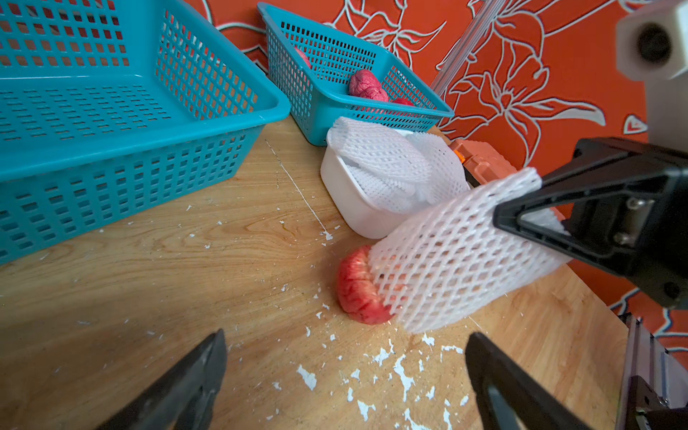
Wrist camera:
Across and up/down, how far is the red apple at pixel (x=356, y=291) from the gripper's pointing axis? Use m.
0.008 m right, then 0.069 m down

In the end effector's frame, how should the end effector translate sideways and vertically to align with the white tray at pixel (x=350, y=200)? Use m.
0.003 m right, then 0.038 m down

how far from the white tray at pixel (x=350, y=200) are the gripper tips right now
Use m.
About 0.208 m

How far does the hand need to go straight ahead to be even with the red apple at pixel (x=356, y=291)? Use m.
About 0.096 m

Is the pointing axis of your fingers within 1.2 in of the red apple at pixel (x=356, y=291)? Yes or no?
No

